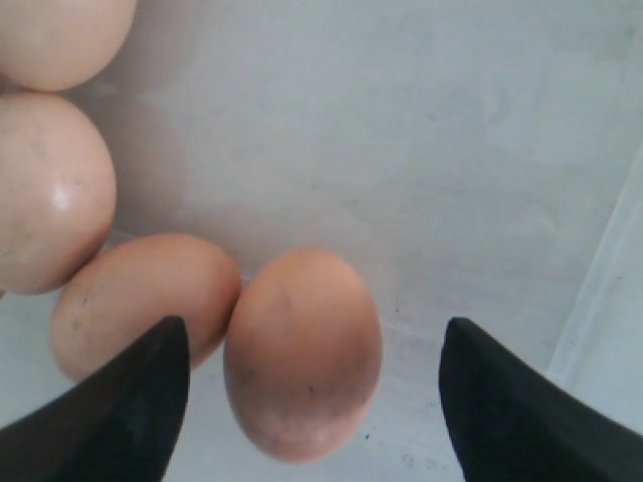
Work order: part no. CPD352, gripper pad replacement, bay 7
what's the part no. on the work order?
The part number is CPD352.
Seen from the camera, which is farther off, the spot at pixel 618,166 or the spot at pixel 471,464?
the spot at pixel 618,166
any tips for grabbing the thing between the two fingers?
light grip, don't squeeze hard
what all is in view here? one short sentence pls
Four brown egg-shaped objects on a pale surface, a pale strip on the right, and two dark gripper fingertips.
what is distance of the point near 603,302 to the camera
14.6 cm
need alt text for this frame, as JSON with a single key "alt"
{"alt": "Wrist camera view of brown egg-shaped objects on a pale surface, with one between two dark gripper fingers"}
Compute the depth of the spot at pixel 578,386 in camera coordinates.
15.3 cm
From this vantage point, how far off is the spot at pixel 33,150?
12.6 cm
